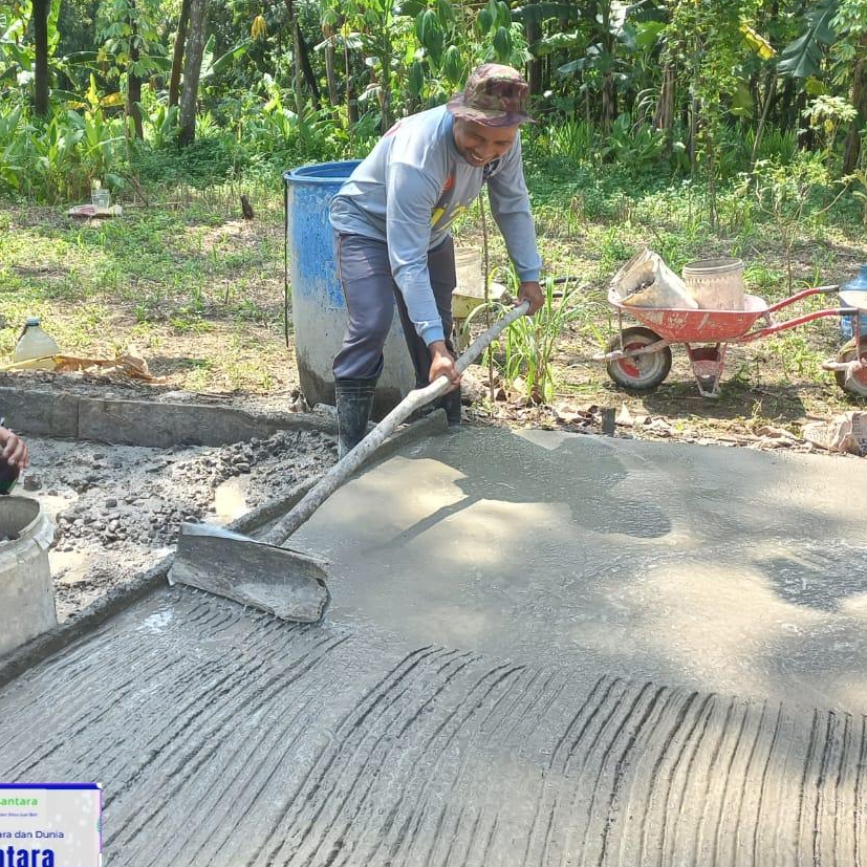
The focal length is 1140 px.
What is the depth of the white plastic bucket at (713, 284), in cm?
538.3
